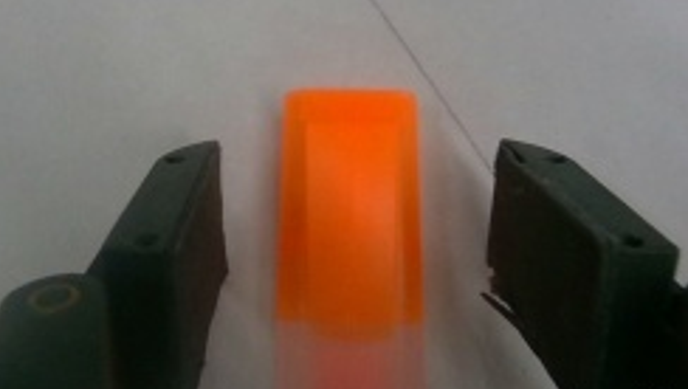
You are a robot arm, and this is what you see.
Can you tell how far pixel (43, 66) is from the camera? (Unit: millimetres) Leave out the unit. 119
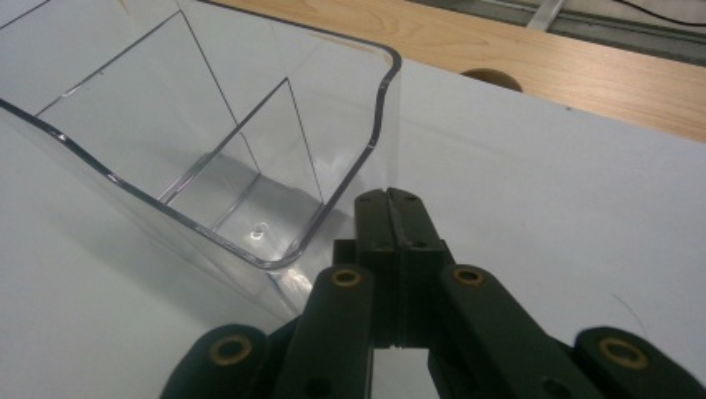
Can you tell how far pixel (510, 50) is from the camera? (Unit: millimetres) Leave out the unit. 274
